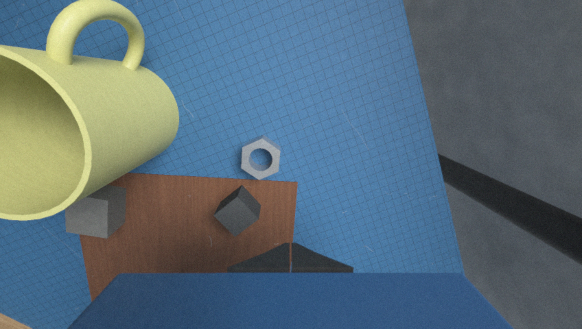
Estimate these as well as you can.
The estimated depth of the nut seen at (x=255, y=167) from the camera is 9.2 inches.
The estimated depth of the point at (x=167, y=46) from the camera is 8.4 inches.
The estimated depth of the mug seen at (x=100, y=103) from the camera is 5.3 inches.
